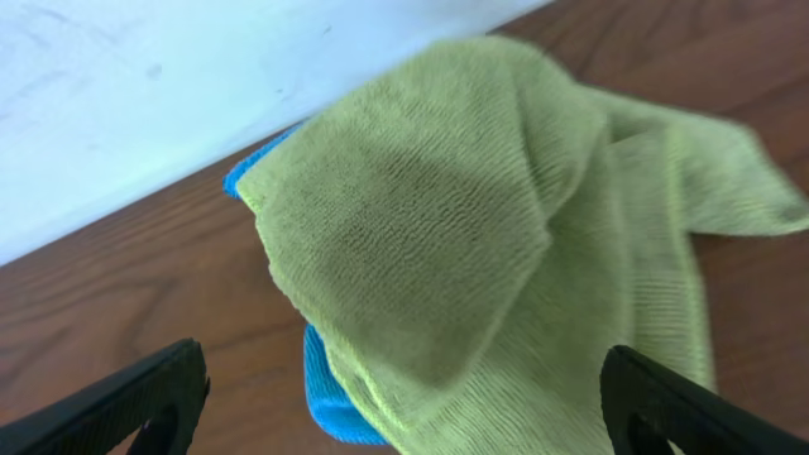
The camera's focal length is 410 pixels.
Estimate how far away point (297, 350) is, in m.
0.197
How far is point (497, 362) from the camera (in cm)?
13.8
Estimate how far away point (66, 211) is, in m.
0.264
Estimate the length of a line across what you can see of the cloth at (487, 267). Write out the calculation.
Actual span ~ 19.8 cm
Edge pixels: (331, 370), (713, 119)
Apparent span = sqrt((713 - 331)**2 + (370 - 119)**2) = 457 px
